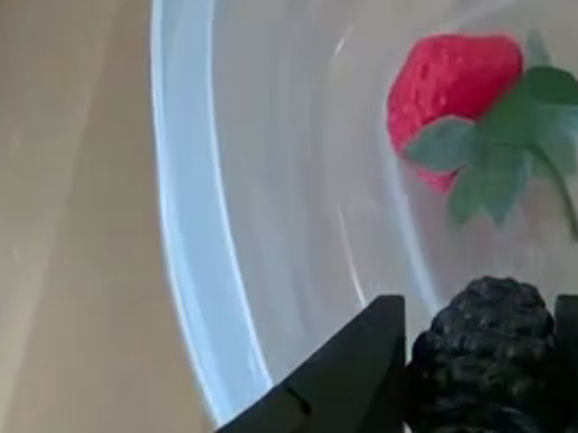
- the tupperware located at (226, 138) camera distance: 0.179 m
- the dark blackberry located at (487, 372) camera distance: 0.090 m
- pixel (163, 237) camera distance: 0.177 m
